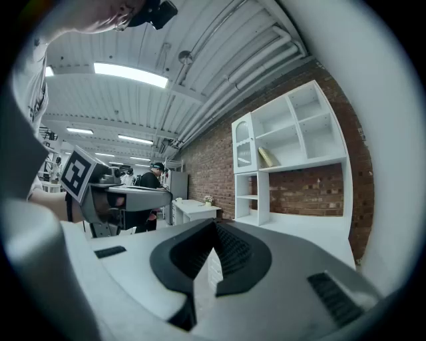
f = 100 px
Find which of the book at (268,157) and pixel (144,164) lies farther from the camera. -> Pixel (144,164).
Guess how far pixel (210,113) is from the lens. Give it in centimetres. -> 181.7 centimetres.
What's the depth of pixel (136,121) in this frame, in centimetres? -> 237.7 centimetres.
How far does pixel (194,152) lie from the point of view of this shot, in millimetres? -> 2837 millimetres.
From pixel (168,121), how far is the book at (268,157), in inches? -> 111.3 inches.
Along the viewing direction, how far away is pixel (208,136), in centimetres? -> 230.7 centimetres.
